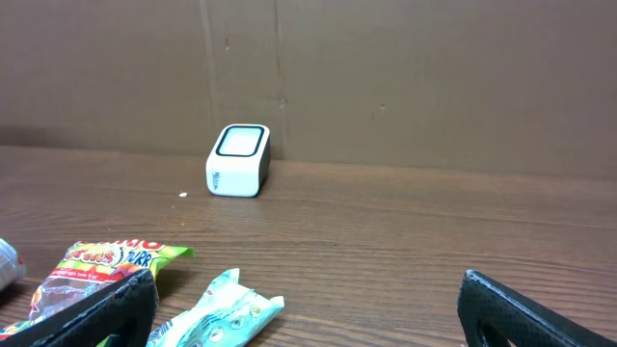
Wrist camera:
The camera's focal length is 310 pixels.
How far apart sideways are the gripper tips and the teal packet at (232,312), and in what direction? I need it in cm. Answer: 6.2 cm to the left.
